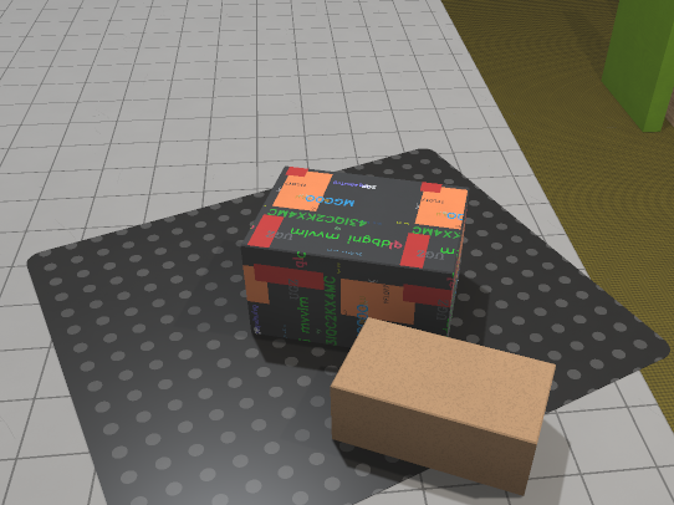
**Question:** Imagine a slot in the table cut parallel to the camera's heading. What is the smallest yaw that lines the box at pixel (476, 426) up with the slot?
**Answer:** 67°

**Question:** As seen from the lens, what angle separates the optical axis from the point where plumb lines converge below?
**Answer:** 53°

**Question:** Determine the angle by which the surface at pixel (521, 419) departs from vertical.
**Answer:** 90°

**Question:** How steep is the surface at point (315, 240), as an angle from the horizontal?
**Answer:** 0°

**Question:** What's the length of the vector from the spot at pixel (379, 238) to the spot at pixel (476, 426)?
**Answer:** 13 cm

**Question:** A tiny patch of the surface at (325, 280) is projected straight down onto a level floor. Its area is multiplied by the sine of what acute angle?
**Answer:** 0°

